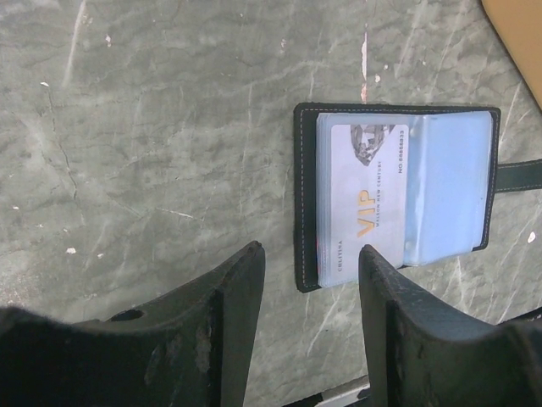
Only counting the approach direction, the open card holder seen at column 450, row 182 is forward of the fingertip plane by 8.1 centimeters.
The lateral move that lines the hand up with the open card holder seen at column 450, row 182 is 8.6 centimeters right.
